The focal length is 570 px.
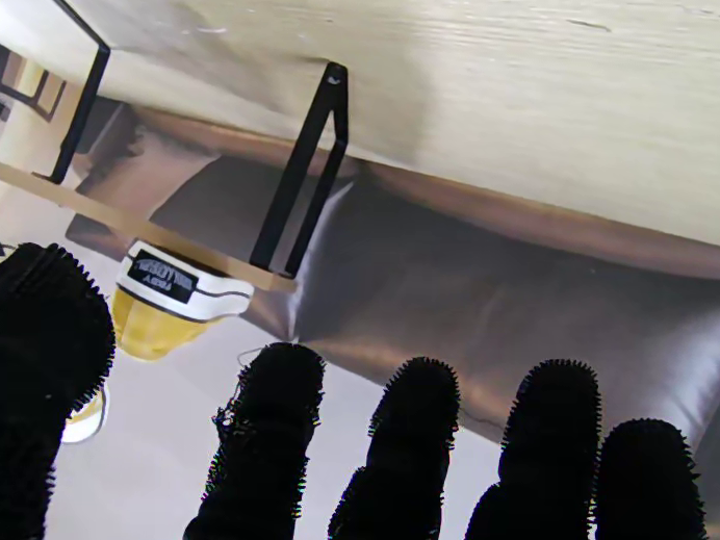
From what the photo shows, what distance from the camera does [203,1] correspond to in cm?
42.1

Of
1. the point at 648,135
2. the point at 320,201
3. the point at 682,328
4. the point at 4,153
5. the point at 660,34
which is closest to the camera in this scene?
the point at 660,34

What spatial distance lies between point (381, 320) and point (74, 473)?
466 mm

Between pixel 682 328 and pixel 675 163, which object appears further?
pixel 682 328

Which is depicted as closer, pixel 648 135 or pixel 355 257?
pixel 648 135

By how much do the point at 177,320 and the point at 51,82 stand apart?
84.9 centimetres

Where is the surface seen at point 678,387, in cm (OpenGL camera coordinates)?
(24.6, -9.2, -44.8)

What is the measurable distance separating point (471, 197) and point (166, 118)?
49.3 centimetres

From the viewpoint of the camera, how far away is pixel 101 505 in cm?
66.7

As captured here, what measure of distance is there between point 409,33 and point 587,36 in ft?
0.34

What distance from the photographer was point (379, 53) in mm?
383

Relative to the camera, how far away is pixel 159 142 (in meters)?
0.83

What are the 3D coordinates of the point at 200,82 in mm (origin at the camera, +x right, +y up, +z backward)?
(-176, 202, -636)

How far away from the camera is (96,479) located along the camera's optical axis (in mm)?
680

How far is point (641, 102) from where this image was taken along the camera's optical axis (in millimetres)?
305

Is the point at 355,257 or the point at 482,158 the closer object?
the point at 482,158

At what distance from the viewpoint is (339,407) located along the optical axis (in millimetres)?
585

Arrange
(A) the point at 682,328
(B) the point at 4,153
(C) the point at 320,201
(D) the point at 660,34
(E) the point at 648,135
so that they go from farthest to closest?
1. (B) the point at 4,153
2. (C) the point at 320,201
3. (A) the point at 682,328
4. (E) the point at 648,135
5. (D) the point at 660,34

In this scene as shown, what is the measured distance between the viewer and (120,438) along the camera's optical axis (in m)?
0.68

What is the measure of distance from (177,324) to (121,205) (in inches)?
21.73

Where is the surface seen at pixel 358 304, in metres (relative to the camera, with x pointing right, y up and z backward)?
(-0.003, -0.038, -0.607)

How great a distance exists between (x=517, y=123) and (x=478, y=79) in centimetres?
5.2

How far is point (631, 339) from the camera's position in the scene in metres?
0.47
